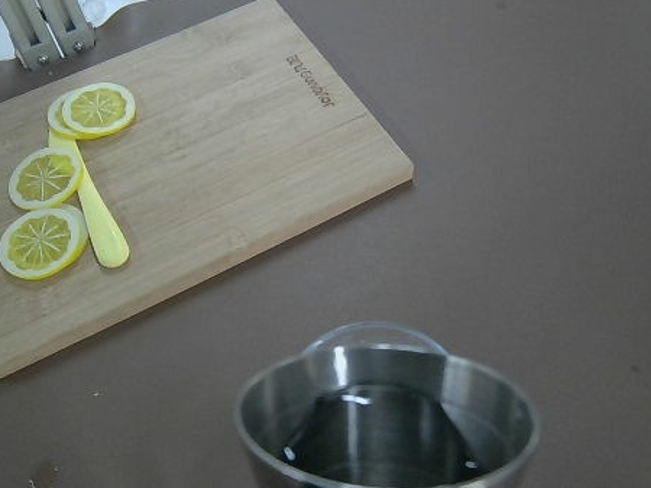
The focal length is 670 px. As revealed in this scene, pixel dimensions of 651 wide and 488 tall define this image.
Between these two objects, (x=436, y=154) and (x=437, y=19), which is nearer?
(x=436, y=154)

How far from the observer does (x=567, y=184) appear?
0.51 m

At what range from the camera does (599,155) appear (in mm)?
519

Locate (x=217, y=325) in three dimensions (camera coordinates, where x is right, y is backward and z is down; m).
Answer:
(-0.073, -0.456, 0.055)

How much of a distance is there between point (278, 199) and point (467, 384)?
25.9 cm

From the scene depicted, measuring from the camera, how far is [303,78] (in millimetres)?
558

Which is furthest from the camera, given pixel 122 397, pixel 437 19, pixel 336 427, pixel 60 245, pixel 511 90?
pixel 437 19

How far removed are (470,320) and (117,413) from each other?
0.24 m

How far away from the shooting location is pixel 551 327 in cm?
44.2

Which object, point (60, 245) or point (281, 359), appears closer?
point (281, 359)

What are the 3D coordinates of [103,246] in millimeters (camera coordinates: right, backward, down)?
(-154, -466, 2)

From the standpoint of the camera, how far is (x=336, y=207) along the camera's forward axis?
0.49 m

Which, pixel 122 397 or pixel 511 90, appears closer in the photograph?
pixel 122 397

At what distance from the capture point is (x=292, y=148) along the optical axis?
519 mm

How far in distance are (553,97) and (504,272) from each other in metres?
0.18

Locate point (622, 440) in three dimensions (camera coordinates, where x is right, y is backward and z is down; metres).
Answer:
(0.177, -0.400, 0.117)

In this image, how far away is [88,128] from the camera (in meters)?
0.53

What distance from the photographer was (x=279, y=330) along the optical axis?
1.481 ft

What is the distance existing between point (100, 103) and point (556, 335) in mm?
388

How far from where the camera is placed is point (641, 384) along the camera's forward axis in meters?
0.42

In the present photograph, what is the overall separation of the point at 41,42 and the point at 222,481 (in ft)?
1.35

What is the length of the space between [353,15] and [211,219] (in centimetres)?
26.1

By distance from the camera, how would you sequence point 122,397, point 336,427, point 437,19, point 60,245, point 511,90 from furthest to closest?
point 437,19 → point 511,90 → point 60,245 → point 122,397 → point 336,427
